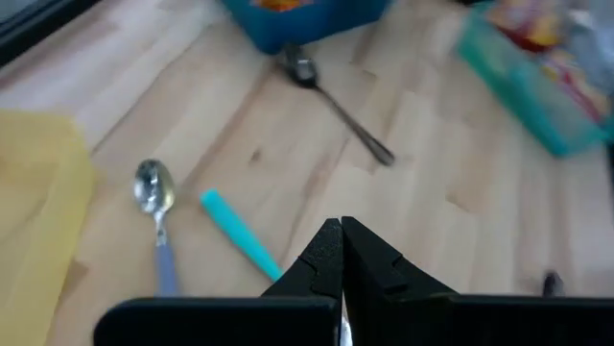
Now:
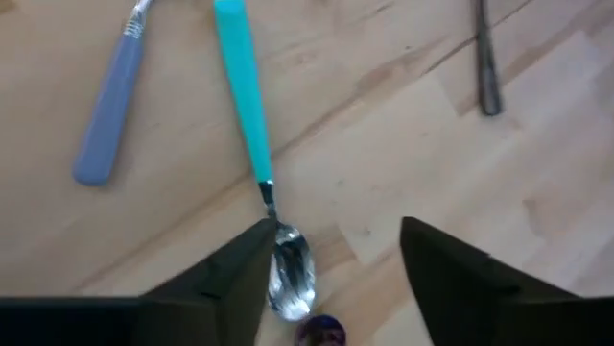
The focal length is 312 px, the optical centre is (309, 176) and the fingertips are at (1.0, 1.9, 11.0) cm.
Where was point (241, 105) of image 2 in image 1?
[243, 245]
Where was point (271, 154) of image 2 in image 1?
[278, 263]
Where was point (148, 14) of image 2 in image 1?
[165, 224]
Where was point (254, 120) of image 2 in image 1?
[256, 249]
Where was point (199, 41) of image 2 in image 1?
[200, 223]
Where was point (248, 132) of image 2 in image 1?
[257, 260]
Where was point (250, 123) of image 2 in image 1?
[255, 252]
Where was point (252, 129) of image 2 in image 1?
[258, 254]
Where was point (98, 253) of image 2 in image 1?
out of view
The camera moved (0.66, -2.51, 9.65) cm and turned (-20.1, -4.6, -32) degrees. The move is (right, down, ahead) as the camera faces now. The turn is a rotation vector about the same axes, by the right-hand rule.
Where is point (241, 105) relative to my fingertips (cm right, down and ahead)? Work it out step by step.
Same point in image 1: (243, 245)
Lens distortion: small
With the camera's turn undone = (243, 245) rotated by (20.1, 4.6, 32) degrees = (271, 101)
Shift in x = 271 − 241 = 30 px
Pixels from centre = 271 − 309 = -38 px
Depth = (focal length × move right − pixels from centre × move ahead) / shift = (312 × 0.66 − (-38) × 9.65) / 30 = (205.92 − (-366.7)) / 30 = 572.62 / 30 = 19.1 cm
Right of the camera = (x − centre x) × depth / focal length = (241 − 309) × 19.1 / 312 = -4.2 cm
Down from the camera = (y − centre y) × depth / focal length = (105 − 176) × 19.1 / 312 = -4.3 cm
From the fingertips = (right, down, depth) − fingertips = (-4.2, -4.3, 19.1) − (1.0, 1.9, 11.0) = (-5.2, -6.2, 8.1) cm
Between the fingers? no
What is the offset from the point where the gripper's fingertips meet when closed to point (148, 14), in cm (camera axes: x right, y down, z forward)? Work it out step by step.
Same point in image 1: (165, 224)
Lens distortion: small
With the camera's turn undone = (165, 224) rotated by (20.1, 4.6, 32) degrees = (214, 40)
Shift in x = 214 − 148 = 66 px
Pixels from centre = 214 − 309 = -95 px
Depth = (focal length × move right − pixels from centre × move ahead) / shift = (312 × 0.66 − (-95) × 9.65) / 66 = (205.92 − (-916.75)) / 66 = 1122.67 / 66 = 17.0 cm
Right of the camera = (x − centre x) × depth / focal length = (148 − 309) × 17.0 / 312 = -8.8 cm
Down from the camera = (y − centre y) × depth / focal length = (14 − 176) × 17.0 / 312 = -8.8 cm
From the fingertips = (right, down, depth) − fingertips = (-8.8, -8.8, 17.0) − (1.0, 1.9, 11.0) = (-9.8, -10.7, 6.0) cm
Between the fingers? no
